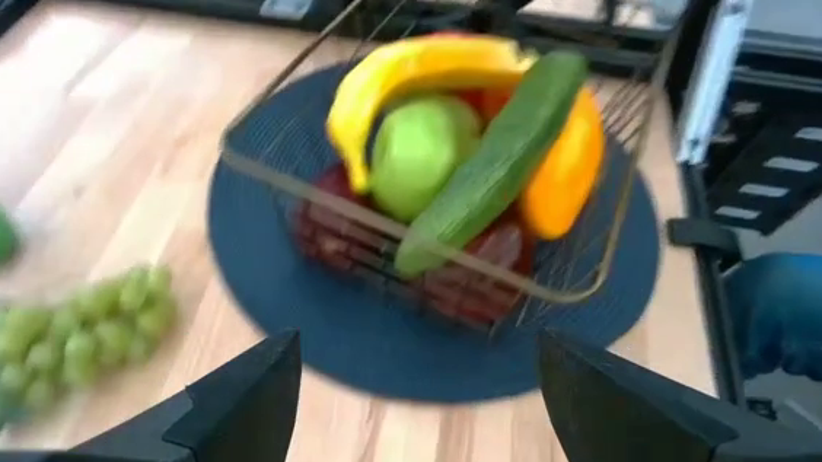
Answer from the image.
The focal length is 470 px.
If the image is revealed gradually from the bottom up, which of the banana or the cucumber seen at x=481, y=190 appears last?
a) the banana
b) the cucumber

a) the banana

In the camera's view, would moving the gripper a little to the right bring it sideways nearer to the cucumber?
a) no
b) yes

b) yes

